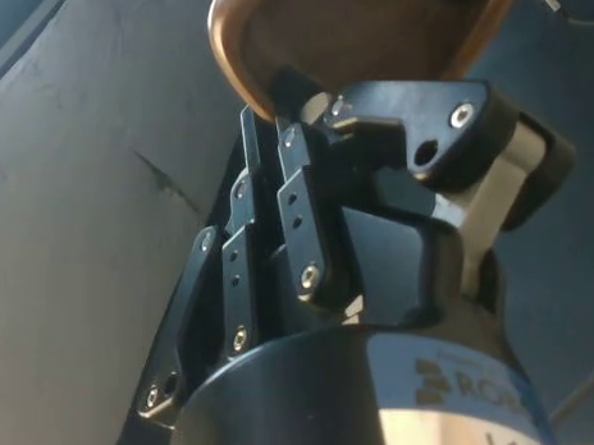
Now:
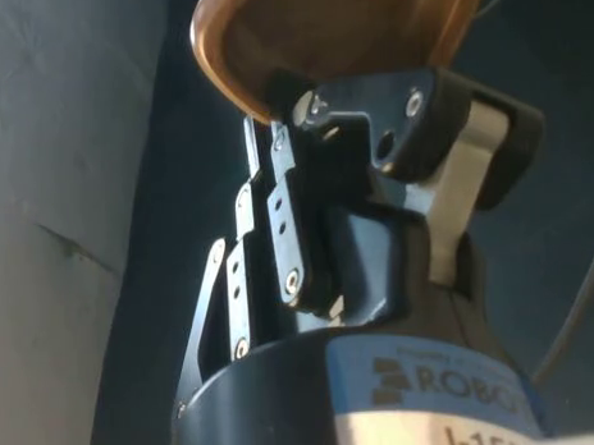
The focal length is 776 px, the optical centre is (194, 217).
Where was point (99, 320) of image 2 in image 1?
[175, 255]
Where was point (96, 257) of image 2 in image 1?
[185, 196]
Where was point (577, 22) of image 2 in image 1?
out of view
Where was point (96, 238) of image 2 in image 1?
[189, 177]
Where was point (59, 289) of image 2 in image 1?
[144, 218]
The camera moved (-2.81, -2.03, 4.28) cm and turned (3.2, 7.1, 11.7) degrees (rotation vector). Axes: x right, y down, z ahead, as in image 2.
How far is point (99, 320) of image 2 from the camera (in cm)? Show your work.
In image 1: (175, 255)
Lens distortion: small
With the camera's turn undone = (175, 255) rotated by (-3.2, -7.1, -11.7) degrees = (91, 312)
Parallax in x = 91 - 99 = -8 px, too small to triangulate
Depth by eye: about 231.9 cm
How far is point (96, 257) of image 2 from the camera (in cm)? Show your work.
In image 1: (185, 196)
Lens distortion: small
With the camera's turn undone = (185, 196) rotated by (-3.2, -7.1, -11.7) degrees = (89, 251)
Parallax in x = 89 - 96 = -7 px, too small to triangulate
Depth by eye: about 247.2 cm
